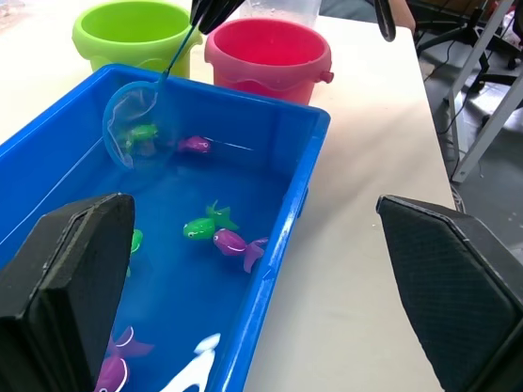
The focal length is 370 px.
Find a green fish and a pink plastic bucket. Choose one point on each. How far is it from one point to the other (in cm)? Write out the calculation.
Green fish: at (200, 229), depth ≈ 24.6 cm
Pink plastic bucket: at (276, 52), depth ≈ 36.1 cm
Gap in the image plane ≈ 18.3 cm
Depth gap = 36.1 - 24.6 = 11.5 cm
Straight-line distance = √(gap in the image plane² + depth gap²) = √(18.3² + 11.5²) = 21.6 cm
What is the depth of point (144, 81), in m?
0.28
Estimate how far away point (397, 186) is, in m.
0.33
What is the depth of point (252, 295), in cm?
12.9
